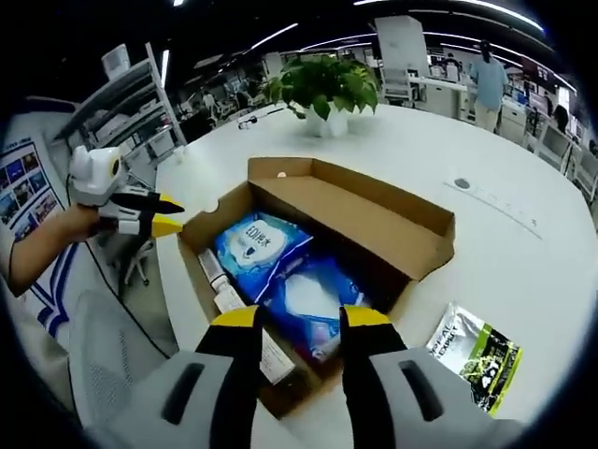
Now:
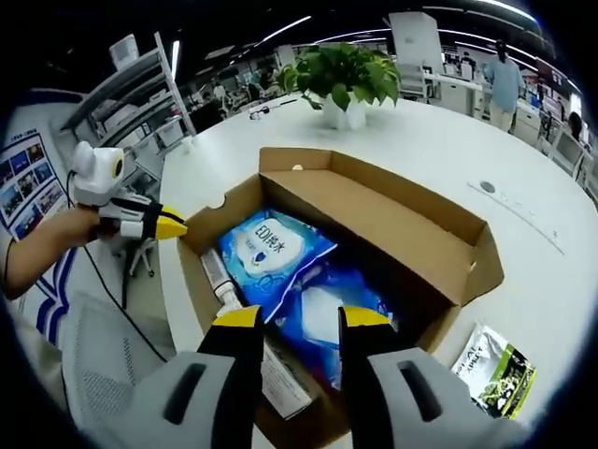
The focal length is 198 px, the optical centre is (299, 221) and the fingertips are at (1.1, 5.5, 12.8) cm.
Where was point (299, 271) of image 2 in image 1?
[281, 258]
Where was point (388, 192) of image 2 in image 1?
[363, 193]
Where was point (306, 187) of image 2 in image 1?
[290, 192]
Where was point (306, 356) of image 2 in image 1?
[290, 330]
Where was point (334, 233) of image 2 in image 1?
[311, 228]
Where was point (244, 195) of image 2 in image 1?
[235, 200]
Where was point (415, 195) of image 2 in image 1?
[388, 194]
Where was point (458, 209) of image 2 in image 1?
[427, 204]
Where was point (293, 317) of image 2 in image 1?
[278, 297]
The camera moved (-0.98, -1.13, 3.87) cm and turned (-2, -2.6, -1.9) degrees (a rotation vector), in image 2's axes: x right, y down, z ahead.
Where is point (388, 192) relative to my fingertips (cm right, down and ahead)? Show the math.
Same point in image 1: (363, 193)
Lens distortion: too large to triangulate
Depth by eye ≈ 28.1 cm
Right of the camera ≈ 13.6 cm
Down from the camera ≈ -4.5 cm
From the fingertips = (right, down, depth) − fingertips = (13.6, -4.5, 28.1) − (1.1, 5.5, 12.8) = (12.5, -10.0, 15.3) cm
If I closed now, would that point be between the fingertips? no
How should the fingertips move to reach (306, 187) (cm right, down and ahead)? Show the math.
Same point in image 1: (290, 192)
Lens distortion: small
With the camera's turn undone = (290, 192) rotated by (2, 2.6, 1.9) degrees = (300, 185)
Shift in x = 300 − 306 = -6 px, too small to triangulate
Depth by eye ≈ 25.1 cm
Right of the camera = (x − centre x) × depth ÷ focal length = (306 − 299) × 25.1 ÷ 198 = 0.9 cm
Down from the camera = (y − centre y) × depth ÷ focal length = (187 − 221) × 25.1 ÷ 198 = -4.3 cm
From the fingertips = (right, down, depth) − fingertips = (0.9, -4.3, 25.1) − (1.1, 5.5, 12.8) = (-0.2, -9.8, 12.3) cm
If I closed now, would that point be between the fingertips? no
